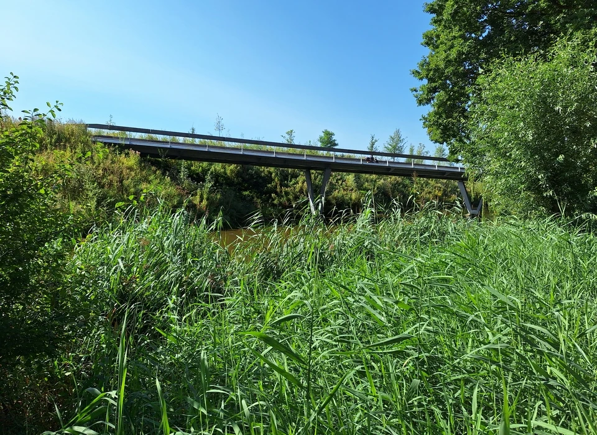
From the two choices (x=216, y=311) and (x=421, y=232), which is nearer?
(x=216, y=311)

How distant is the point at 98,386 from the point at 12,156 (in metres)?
1.55

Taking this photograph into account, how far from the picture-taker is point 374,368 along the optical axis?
2078 mm

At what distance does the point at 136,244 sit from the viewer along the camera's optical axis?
421 cm

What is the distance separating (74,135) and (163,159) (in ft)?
12.6

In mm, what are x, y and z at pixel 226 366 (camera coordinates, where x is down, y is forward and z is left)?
(869, 2074, 419)

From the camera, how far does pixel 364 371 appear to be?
2.11 m

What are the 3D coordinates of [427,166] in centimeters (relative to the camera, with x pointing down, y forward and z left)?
(-370, 2562, -930)

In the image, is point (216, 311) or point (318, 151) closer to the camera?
point (216, 311)

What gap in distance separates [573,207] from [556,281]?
6.56m

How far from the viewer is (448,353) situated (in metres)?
2.12

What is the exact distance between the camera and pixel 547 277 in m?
3.07

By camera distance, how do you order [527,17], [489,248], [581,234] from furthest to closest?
[527,17] → [581,234] → [489,248]

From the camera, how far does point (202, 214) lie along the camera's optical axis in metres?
12.7

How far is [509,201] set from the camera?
8.78 m

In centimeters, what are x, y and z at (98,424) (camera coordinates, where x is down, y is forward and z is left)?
(118, 203, 114)

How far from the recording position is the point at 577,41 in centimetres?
840

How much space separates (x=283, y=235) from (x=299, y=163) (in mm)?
15492

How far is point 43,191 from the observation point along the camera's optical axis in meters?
2.35

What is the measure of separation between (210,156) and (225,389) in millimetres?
17966

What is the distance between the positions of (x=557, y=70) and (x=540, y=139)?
1601 millimetres

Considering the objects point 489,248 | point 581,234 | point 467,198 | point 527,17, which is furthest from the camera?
point 467,198
